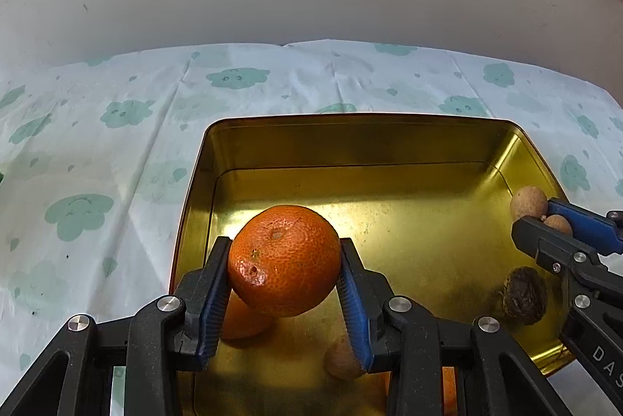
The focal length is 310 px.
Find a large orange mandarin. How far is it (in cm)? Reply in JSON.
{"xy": [285, 254], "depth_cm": 9.4}
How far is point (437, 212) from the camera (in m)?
0.197
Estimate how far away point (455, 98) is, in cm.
29.4
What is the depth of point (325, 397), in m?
0.123
